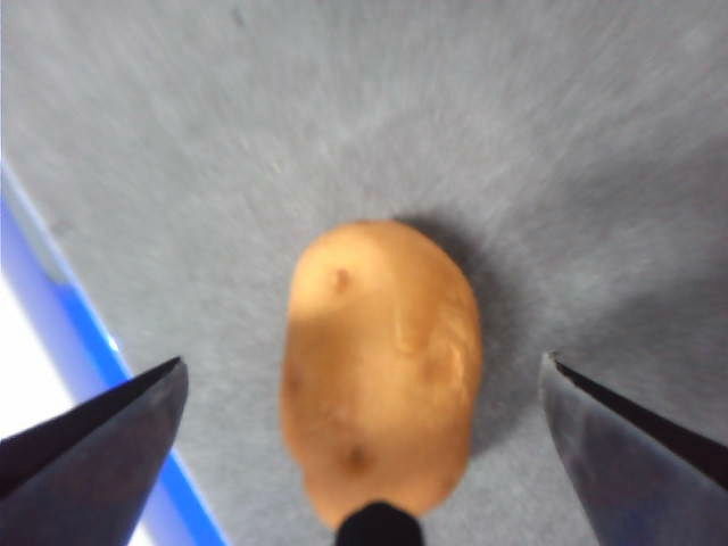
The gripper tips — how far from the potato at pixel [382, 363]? ~0.008 m
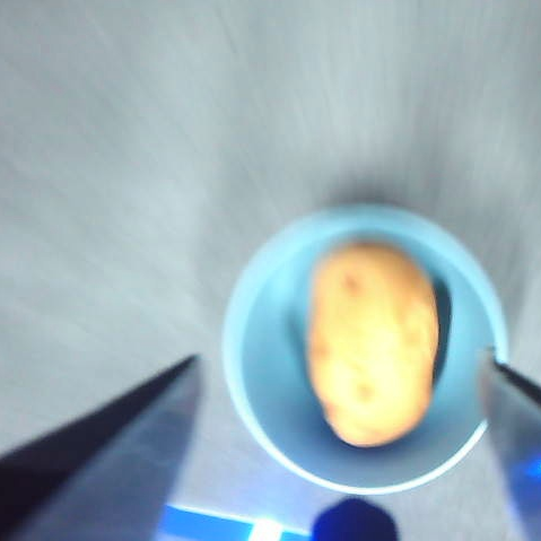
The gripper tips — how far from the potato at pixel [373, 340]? ~0.087 m
